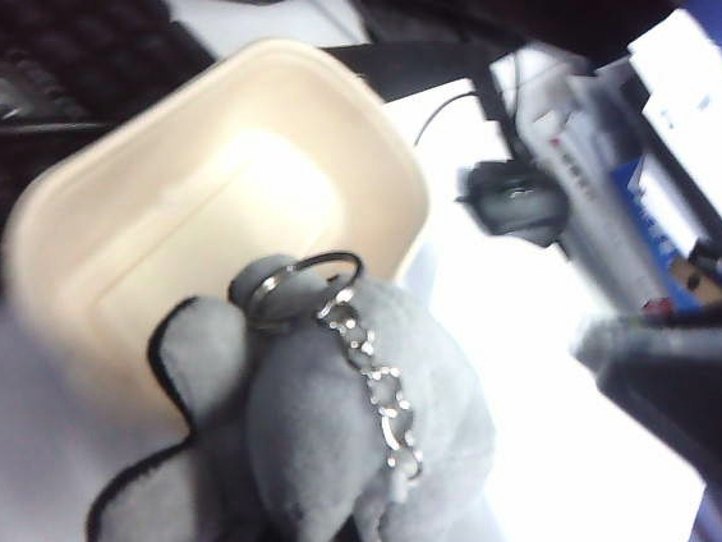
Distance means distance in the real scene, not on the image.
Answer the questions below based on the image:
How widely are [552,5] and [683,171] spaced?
19.5 cm

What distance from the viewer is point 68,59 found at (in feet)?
0.764

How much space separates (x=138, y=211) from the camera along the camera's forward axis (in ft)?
0.759

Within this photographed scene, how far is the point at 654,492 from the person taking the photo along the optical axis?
0.439 m

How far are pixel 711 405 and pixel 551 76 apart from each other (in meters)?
0.527

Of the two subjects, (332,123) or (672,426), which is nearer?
(672,426)

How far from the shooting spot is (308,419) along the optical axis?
8.8 cm

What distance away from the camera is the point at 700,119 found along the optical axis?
48.4 cm

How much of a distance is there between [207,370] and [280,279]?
0.025m

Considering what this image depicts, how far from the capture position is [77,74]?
233 mm

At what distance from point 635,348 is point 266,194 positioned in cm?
19.2

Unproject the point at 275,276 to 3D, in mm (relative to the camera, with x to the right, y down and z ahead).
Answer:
(-17, 1, 117)

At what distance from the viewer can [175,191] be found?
24.9 cm

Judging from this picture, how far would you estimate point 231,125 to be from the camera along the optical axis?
0.268 m

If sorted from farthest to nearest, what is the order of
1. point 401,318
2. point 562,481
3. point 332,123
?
point 562,481, point 332,123, point 401,318

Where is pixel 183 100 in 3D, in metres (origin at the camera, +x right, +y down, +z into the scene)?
(-0.064, -0.062, 0.212)

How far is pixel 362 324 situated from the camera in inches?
3.97

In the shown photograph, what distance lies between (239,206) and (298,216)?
31 mm

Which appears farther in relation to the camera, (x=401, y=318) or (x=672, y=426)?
(x=672, y=426)

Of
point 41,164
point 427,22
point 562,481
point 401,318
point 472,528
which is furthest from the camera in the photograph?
point 427,22

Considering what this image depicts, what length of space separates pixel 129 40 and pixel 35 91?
5.0cm

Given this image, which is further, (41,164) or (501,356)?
(501,356)

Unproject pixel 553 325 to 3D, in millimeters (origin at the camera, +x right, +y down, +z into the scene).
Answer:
(149, 42, 447)
